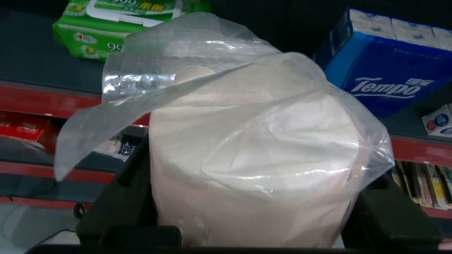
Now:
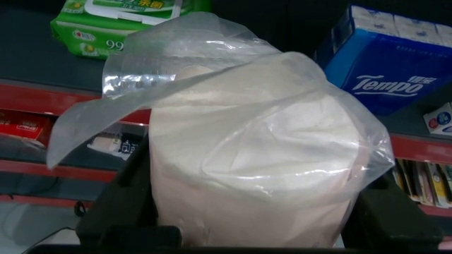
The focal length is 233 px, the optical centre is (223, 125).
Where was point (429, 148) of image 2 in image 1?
[428, 150]
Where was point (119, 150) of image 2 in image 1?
[119, 152]
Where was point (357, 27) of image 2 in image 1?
[354, 30]
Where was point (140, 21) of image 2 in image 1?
[141, 24]
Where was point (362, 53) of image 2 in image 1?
[360, 55]
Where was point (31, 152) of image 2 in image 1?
[31, 154]
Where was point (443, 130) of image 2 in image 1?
[441, 132]
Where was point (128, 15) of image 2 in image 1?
[129, 18]
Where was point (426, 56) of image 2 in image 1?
[423, 59]
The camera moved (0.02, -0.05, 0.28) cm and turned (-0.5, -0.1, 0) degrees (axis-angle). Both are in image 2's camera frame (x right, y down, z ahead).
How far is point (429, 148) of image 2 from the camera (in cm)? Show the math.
Match in image 1: (428, 150)
Lens distortion: small
Without the rotation = (428, 150) rotated by (0.5, 0.1, 0) degrees = (429, 148)
Parallax in x = 429 − 429 = 0 px, too small to triangulate
Estimated depth ≈ 39.0 cm
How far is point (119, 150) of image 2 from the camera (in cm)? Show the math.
Match in image 1: (119, 152)
Lens distortion: small
Without the rotation = (119, 152) rotated by (0.5, 0.1, 0) degrees = (120, 150)
Parallax in x = 120 − 119 = 1 px, too small to triangulate
Estimated depth ≈ 67.5 cm
